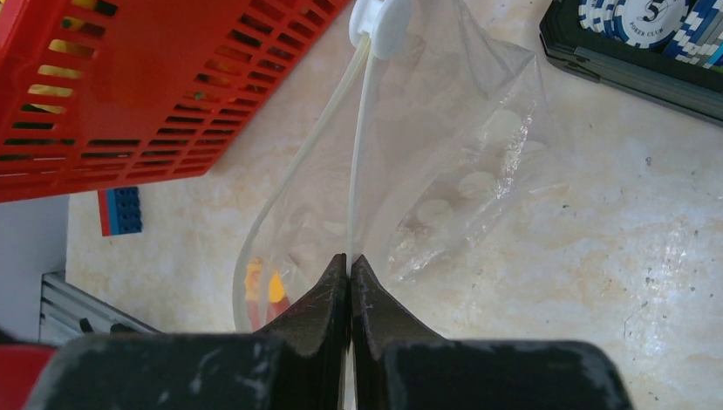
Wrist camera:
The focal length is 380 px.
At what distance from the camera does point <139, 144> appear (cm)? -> 32.0 centimetres.
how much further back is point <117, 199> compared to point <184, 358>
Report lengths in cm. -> 45.8 centimetres.
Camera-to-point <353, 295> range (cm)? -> 10.4 centimetres.
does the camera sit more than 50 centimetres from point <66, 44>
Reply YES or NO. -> NO.
